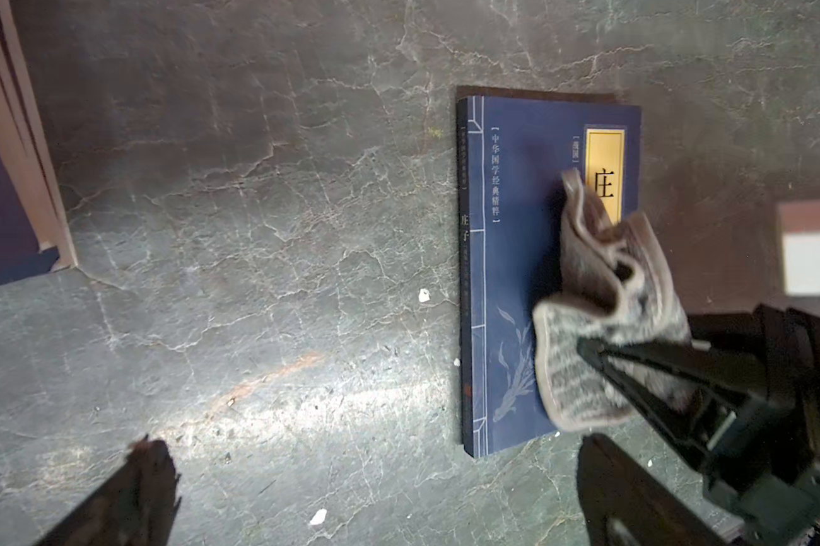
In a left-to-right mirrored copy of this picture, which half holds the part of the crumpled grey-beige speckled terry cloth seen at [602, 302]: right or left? left
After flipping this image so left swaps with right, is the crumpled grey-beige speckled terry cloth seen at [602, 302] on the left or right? left
